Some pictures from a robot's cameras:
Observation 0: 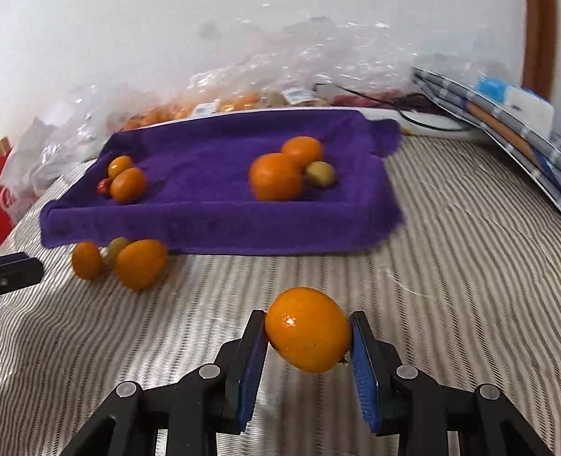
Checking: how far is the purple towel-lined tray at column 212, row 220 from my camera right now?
18.5 centimeters

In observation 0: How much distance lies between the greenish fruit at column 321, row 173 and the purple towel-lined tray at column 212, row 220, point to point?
9.8 centimeters

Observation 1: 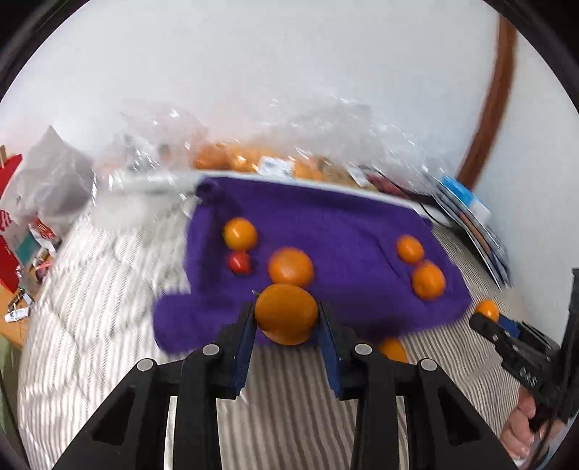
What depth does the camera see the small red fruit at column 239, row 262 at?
20.4 centimeters

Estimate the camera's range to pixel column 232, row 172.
30.0 centimeters

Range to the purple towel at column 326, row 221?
31.1 centimeters

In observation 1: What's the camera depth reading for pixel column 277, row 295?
11.0 centimeters

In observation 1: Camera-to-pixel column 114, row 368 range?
12.3 centimeters

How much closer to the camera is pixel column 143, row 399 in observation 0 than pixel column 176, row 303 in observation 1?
7.6 centimeters

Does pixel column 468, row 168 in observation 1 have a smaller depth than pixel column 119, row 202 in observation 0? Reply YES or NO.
NO

